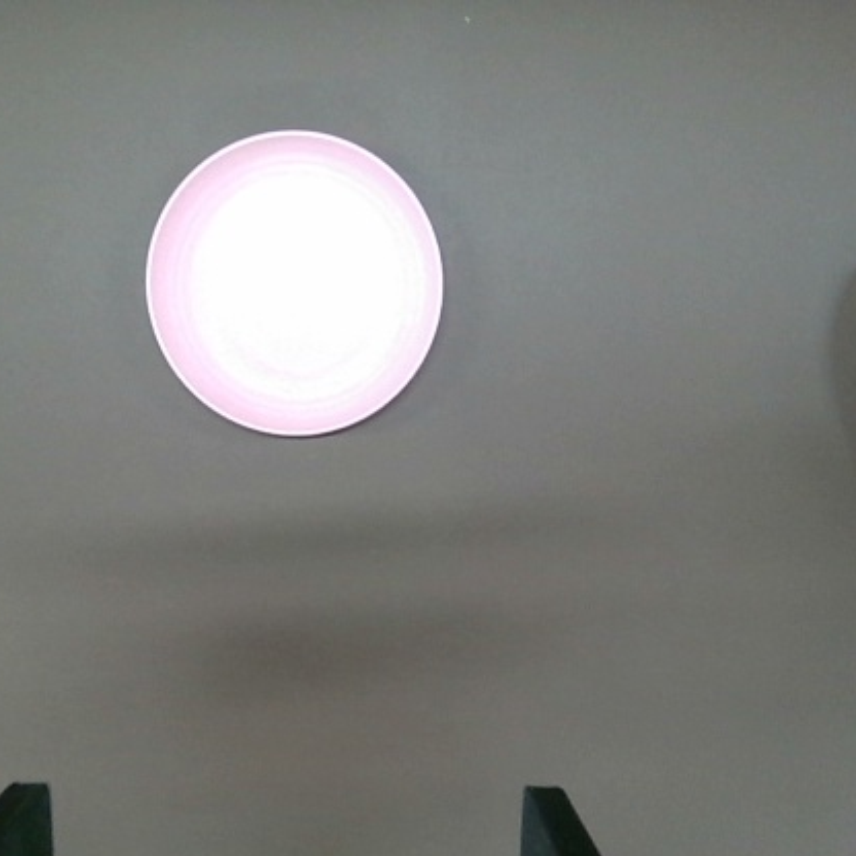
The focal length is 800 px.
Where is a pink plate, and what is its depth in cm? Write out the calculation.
Pixel: (295, 268)
Edges: (294, 132), (294, 435)
Span in the image = 435 - 132 = 303 px
Real span ≈ 19.7 cm
Distance = focal length * real span / span in the image = 800 * 19.7 / 303 = 52.0 cm
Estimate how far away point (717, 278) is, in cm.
55.0
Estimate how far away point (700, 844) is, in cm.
62.4
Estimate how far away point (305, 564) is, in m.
0.586
